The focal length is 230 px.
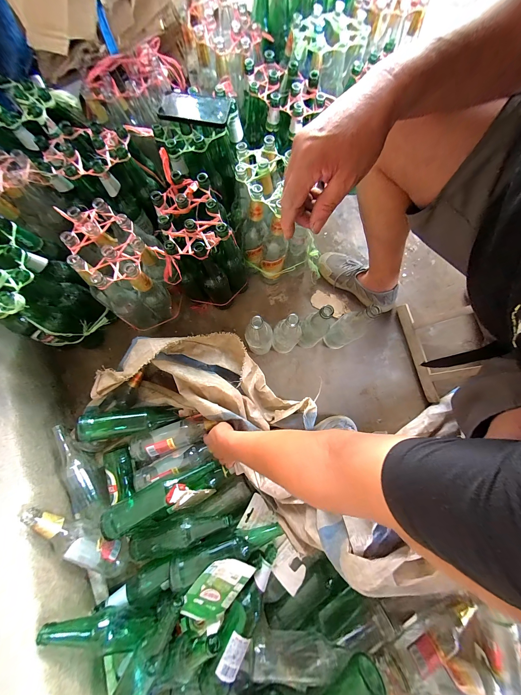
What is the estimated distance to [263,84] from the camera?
0.633 metres

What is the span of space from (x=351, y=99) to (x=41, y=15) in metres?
1.029

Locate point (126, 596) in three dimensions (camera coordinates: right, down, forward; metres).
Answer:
(-0.323, 0.600, 0.562)

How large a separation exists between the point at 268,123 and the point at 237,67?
0.315m

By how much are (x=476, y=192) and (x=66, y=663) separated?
1119mm

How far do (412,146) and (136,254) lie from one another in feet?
1.781

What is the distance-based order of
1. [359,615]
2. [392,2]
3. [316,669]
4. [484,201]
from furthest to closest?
[392,2]
[359,615]
[316,669]
[484,201]

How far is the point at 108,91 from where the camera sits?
63.1cm

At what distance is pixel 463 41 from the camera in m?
0.221

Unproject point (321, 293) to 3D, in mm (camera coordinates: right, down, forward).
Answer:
(202, -178, 772)

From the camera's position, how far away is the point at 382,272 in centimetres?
62.6

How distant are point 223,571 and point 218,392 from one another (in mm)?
383

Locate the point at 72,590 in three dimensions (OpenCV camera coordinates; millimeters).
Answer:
(-428, 552, 530)

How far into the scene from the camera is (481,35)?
0.223 m

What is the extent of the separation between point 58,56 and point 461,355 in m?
1.280

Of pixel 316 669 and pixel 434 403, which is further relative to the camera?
pixel 434 403

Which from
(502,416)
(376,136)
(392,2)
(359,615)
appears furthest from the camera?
(392,2)

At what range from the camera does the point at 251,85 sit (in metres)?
0.621

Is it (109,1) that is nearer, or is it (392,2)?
(109,1)

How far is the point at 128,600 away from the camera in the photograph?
1.823 feet

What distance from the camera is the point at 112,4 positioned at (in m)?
0.601

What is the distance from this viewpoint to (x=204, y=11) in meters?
0.674

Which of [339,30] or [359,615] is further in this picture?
[339,30]
